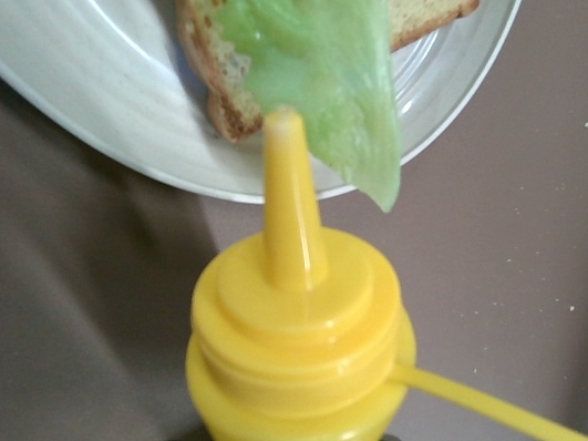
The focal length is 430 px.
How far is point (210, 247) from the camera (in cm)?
17.6
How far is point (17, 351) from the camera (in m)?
0.151
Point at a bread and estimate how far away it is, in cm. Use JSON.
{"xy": [416, 14], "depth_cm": 15.9}
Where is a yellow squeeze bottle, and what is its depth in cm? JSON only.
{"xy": [300, 325], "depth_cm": 8.0}
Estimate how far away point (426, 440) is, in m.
0.349
